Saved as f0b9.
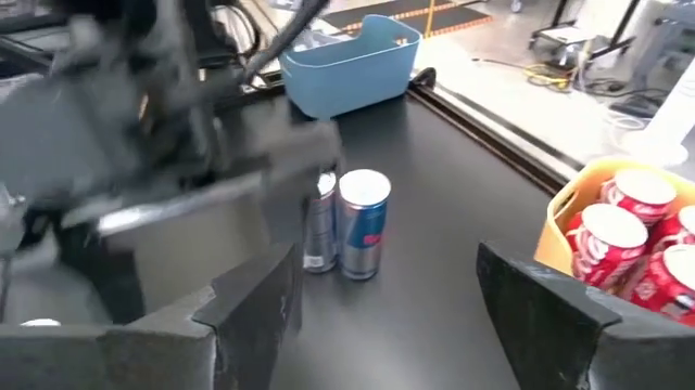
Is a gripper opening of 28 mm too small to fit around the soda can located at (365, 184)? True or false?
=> True
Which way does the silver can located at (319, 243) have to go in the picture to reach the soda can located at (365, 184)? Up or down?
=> Up
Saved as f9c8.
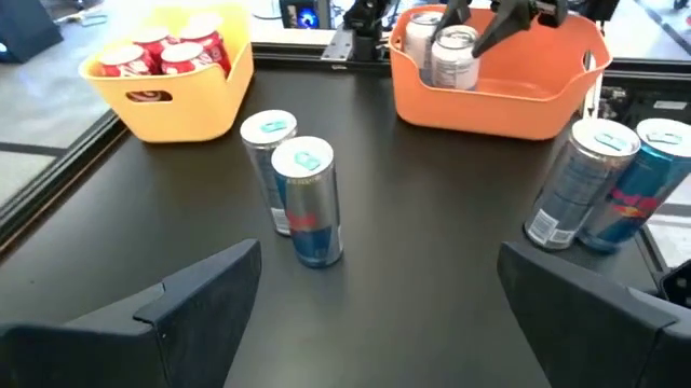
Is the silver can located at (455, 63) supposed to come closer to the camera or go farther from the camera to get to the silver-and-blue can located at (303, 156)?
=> Closer
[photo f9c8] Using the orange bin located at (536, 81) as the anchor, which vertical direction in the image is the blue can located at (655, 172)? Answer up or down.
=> Down
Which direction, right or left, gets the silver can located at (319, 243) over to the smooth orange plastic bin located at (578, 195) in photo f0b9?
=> Right
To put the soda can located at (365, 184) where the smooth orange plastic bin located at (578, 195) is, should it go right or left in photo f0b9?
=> Right
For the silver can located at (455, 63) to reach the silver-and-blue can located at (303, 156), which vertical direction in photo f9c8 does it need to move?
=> Down
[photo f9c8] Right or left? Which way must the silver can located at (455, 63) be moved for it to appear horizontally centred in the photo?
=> Left
